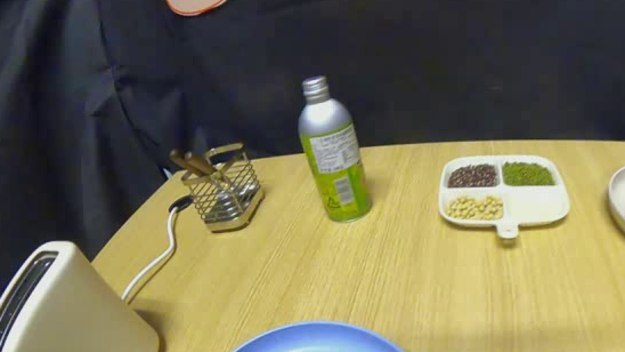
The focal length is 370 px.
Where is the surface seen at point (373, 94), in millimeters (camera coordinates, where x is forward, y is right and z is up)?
(690, 104, 177)

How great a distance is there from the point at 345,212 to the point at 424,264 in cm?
14.1

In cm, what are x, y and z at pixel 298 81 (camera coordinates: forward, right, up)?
(75.1, -4.1, 21.8)

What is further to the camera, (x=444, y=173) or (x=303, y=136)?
(x=444, y=173)

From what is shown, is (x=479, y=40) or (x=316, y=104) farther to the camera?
(x=479, y=40)

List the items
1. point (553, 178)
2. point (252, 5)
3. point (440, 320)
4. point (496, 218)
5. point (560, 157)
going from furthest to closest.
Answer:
point (252, 5)
point (560, 157)
point (553, 178)
point (496, 218)
point (440, 320)

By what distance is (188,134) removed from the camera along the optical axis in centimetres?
98.1

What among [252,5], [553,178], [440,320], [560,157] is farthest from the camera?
[252,5]

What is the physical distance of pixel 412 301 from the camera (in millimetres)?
324

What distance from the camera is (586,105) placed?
0.515 m

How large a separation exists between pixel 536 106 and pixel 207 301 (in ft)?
2.014

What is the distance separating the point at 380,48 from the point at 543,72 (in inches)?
11.33

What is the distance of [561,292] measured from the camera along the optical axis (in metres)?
0.271

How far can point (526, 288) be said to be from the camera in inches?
11.46

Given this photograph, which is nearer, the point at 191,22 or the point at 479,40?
the point at 479,40

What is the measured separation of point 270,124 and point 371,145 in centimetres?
24.3

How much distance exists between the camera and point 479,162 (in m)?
0.503

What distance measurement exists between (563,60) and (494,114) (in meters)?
0.172

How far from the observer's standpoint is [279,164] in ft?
2.427

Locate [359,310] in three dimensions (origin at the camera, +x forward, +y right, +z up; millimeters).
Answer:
(334, 40, -145)

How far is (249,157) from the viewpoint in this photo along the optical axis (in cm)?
92.7

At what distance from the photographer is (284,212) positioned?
21.84 inches

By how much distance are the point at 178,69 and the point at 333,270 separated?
2.486ft
